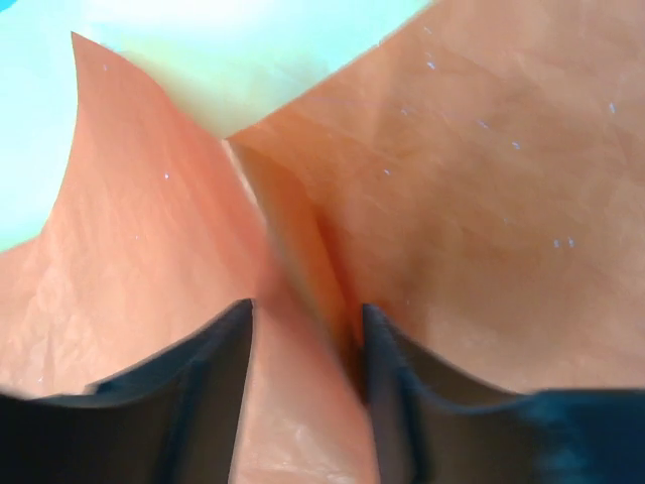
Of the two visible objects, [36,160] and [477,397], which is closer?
[477,397]

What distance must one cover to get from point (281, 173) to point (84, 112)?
11.6cm

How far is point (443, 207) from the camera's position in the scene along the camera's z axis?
0.135 m

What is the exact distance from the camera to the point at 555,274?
0.136 meters

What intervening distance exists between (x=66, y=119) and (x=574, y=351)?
0.256 m

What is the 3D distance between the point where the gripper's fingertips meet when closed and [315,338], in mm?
11

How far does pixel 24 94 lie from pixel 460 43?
221 millimetres

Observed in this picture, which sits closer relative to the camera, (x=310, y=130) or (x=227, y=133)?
(x=310, y=130)

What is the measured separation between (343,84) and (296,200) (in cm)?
4.6

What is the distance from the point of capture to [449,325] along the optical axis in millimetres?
152

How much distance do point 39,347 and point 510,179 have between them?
0.820ft

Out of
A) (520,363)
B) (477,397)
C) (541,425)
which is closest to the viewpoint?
(541,425)

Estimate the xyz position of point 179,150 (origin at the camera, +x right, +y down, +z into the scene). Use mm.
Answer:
(-64, -40, 168)

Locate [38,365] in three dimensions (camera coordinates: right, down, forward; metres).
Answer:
(-0.163, 0.068, 0.218)

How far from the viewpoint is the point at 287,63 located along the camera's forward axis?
0.538 feet

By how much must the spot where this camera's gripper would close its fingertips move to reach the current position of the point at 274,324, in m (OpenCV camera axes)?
(-0.013, 0.007, 0.007)

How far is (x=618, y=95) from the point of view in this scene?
11.8 cm

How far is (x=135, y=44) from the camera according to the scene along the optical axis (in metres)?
0.183

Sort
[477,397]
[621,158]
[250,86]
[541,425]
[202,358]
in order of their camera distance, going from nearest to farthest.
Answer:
1. [541,425]
2. [477,397]
3. [202,358]
4. [621,158]
5. [250,86]

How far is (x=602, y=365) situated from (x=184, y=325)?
172 millimetres

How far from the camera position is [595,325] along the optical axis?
0.136 m

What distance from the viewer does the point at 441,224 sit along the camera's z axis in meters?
0.140

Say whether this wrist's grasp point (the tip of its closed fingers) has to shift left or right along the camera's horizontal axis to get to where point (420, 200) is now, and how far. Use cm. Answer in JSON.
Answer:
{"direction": "right", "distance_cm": 4.0}

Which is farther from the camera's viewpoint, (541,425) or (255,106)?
(255,106)

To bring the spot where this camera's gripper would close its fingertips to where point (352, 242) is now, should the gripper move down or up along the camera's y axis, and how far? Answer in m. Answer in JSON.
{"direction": "up", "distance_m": 0.025}

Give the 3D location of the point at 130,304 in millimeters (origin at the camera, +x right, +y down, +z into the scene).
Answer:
(-100, 30, 197)

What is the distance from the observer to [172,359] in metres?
0.089
